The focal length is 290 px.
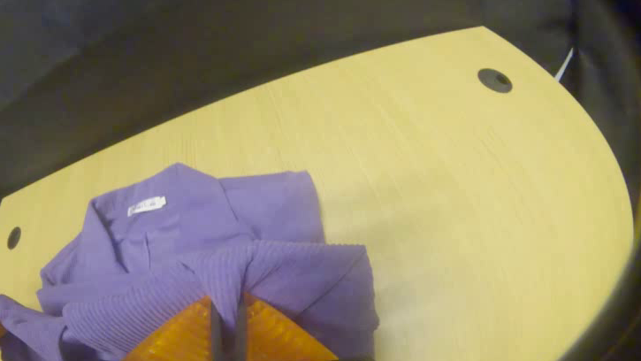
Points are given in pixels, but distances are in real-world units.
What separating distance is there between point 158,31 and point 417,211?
36.9cm

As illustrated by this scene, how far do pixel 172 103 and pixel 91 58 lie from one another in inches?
5.79

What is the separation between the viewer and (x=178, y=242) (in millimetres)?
262

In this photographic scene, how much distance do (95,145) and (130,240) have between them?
0.249 metres

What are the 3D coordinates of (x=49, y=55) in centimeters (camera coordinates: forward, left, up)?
(20.6, 33.5, 19.2)

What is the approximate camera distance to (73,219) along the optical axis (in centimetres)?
30.3

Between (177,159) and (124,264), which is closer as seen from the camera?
(124,264)

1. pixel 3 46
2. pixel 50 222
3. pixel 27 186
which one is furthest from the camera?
pixel 27 186

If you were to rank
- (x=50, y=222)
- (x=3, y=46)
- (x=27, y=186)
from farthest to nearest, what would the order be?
(x=27, y=186)
(x=50, y=222)
(x=3, y=46)

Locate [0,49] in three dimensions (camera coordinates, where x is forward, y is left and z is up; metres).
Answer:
(0.151, 0.407, 0.209)

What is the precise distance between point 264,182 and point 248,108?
153 millimetres

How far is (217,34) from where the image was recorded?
296mm

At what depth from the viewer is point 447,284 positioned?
22.4cm

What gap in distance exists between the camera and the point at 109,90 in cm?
29.9

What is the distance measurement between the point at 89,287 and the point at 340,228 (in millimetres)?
292

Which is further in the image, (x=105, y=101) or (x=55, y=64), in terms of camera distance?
(x=105, y=101)

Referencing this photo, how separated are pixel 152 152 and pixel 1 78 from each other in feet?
0.977

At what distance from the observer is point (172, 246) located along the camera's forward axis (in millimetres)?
262

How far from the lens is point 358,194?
0.286m

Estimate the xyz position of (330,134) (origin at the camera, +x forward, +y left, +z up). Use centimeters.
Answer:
(33.4, -1.3, 6.0)

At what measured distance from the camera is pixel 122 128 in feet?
1.207

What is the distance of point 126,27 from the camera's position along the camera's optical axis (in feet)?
0.769

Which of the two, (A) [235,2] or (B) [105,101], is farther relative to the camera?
(B) [105,101]
